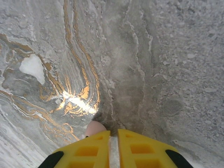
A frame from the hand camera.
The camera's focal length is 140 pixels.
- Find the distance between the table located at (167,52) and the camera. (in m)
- 0.077 metres.
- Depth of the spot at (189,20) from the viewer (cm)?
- 7.1 centimetres.
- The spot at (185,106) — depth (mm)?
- 83 millimetres.
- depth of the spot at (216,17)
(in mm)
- 68 millimetres.
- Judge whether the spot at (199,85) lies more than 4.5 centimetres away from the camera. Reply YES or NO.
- YES.
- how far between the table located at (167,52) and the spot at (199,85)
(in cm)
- 2.7 centimetres.
